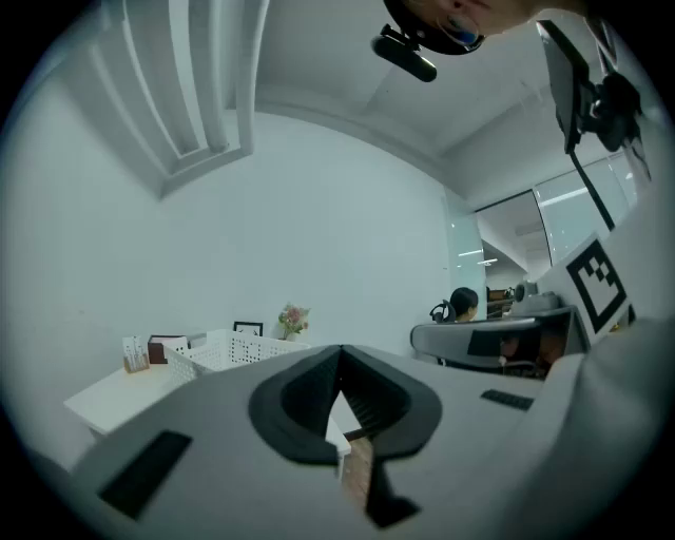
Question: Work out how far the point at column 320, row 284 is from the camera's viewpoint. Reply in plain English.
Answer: From the lens, the point at column 320, row 284 is about 844 mm away.

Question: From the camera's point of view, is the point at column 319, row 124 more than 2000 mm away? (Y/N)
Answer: N

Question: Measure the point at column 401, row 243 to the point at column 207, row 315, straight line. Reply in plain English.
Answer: The direct distance between the point at column 401, row 243 and the point at column 207, row 315 works out to 1263 mm.

